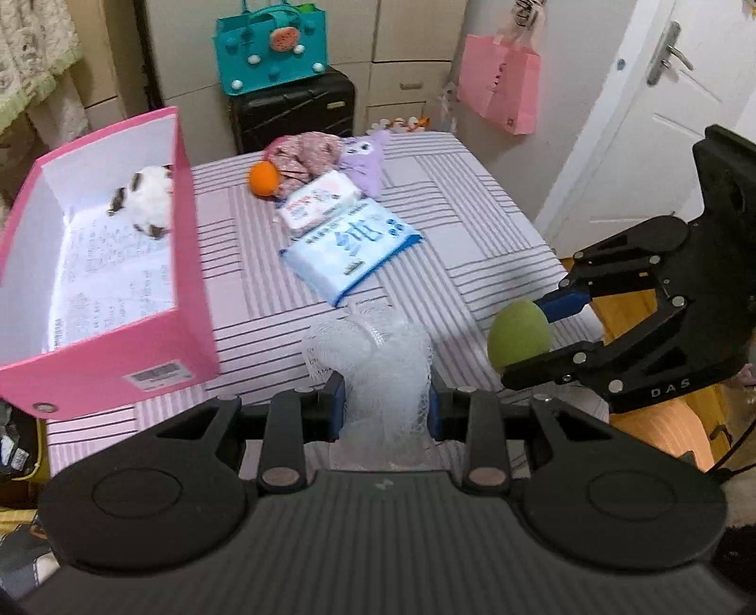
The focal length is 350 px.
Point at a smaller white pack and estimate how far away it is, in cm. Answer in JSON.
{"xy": [319, 201], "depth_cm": 35.2}
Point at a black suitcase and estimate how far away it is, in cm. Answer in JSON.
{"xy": [293, 113], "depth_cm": 85.4}
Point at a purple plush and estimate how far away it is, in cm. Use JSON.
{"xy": [364, 158], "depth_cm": 39.6}
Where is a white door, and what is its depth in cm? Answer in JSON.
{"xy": [662, 118], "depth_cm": 73.9}
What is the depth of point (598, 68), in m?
0.628
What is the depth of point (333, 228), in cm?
35.4
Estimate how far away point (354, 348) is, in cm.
14.3
